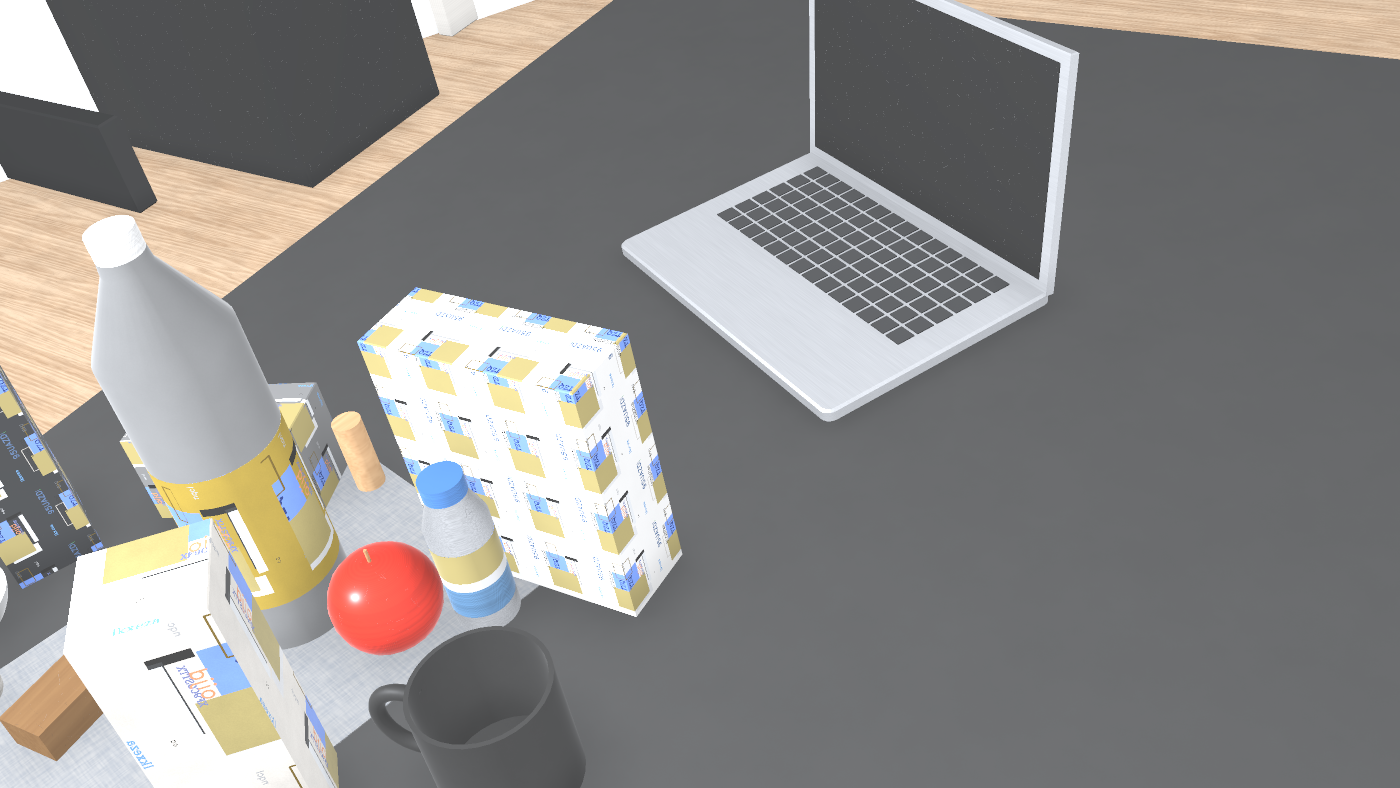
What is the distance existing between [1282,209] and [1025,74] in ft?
0.914

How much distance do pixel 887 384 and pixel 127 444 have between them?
1.844 ft

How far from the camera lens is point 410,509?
105.2 centimetres

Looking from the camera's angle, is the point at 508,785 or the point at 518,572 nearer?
the point at 508,785

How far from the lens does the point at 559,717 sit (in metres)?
0.801

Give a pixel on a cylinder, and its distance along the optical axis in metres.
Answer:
[358, 451], 1.052 metres

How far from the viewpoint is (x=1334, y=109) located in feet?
4.150

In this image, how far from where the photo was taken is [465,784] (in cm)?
78.7

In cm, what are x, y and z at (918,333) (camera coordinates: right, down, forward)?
(16.8, -4.7, 109.5)

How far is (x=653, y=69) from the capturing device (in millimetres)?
1553

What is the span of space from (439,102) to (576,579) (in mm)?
2316

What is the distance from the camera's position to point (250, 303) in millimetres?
1316

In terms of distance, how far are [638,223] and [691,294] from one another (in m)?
0.153

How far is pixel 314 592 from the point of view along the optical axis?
948mm

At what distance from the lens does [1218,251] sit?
1.133m

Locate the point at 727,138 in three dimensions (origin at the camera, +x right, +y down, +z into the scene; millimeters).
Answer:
(27, -253, 1407)

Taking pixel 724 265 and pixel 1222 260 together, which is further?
pixel 724 265

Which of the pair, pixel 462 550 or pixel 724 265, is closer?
pixel 462 550
